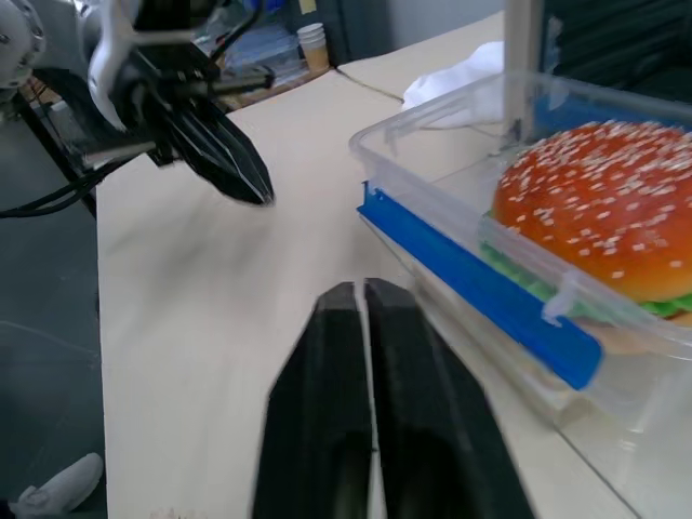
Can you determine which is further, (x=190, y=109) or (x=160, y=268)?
(x=160, y=268)

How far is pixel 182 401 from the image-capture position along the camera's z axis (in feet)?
0.81

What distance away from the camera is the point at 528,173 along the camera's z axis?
190mm

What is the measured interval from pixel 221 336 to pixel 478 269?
17.3cm

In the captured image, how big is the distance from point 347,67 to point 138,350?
1.820 ft

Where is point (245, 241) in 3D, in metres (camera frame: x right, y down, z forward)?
(-0.078, -0.013, 0.360)

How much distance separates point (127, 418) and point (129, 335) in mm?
71

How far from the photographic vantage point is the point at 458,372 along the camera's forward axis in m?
0.07

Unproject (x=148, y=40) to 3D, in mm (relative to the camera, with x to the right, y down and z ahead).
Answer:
(-106, -120, 236)

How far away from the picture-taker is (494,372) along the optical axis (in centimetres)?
21.3

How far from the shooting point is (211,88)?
238mm

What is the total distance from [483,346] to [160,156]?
8.80 inches

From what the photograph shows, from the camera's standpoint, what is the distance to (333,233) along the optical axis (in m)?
0.34

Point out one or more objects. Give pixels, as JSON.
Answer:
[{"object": "container", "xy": [541, 250]}]

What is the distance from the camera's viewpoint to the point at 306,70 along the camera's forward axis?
1.09 m

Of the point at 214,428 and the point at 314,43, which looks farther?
the point at 314,43

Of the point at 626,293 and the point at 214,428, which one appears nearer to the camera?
the point at 626,293

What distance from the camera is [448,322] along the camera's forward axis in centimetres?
24.3
